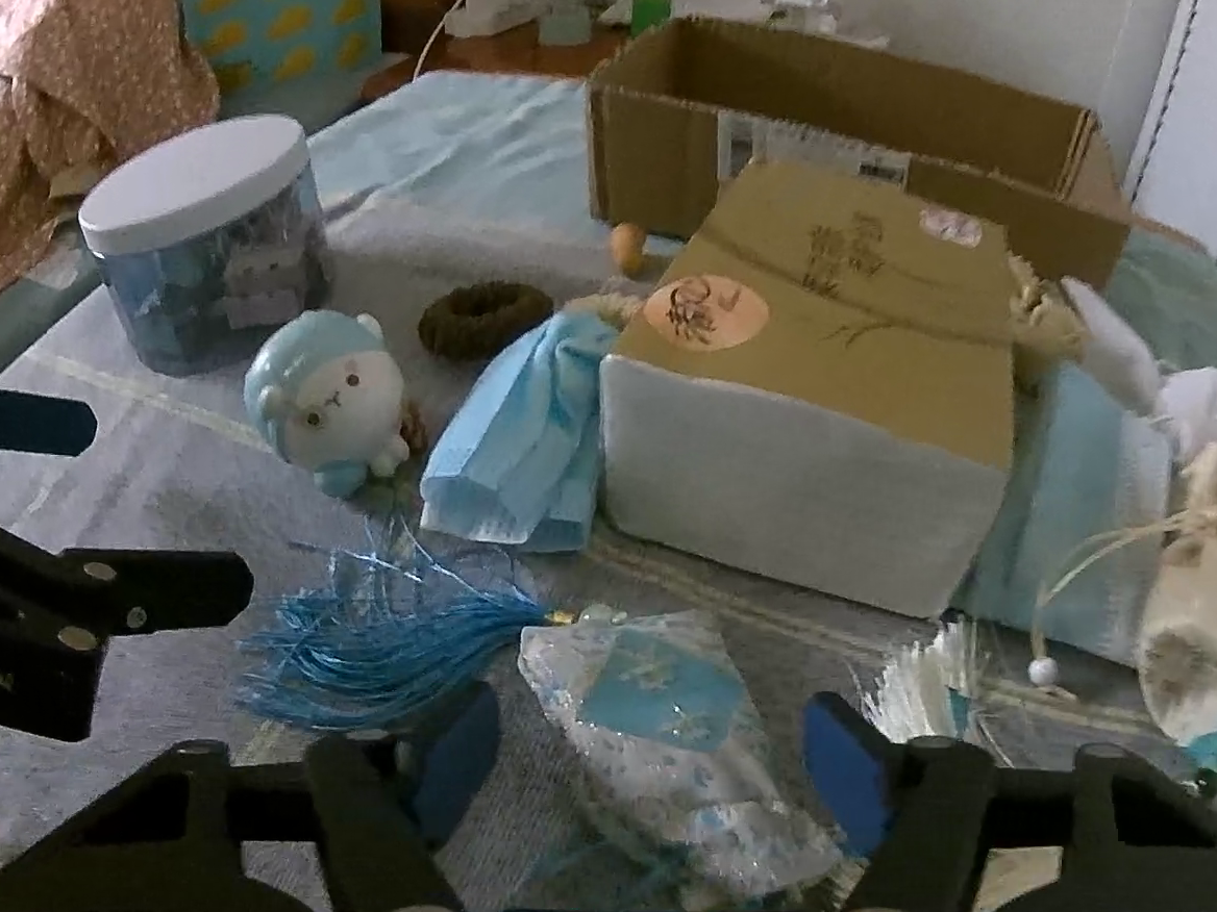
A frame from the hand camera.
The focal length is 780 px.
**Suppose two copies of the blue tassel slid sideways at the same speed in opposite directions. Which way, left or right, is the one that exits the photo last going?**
Right.

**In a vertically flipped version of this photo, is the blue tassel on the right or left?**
Left.

